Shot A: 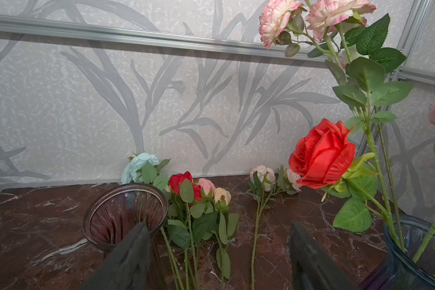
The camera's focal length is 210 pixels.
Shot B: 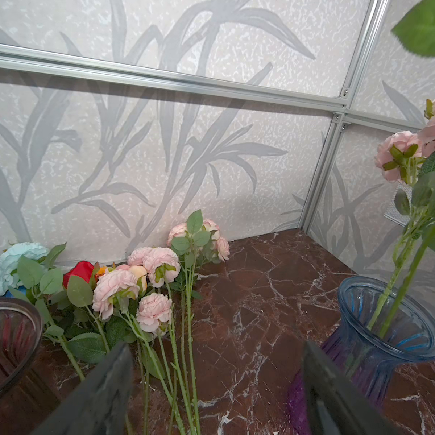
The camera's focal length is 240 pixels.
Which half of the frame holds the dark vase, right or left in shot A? right
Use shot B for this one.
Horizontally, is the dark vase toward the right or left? right
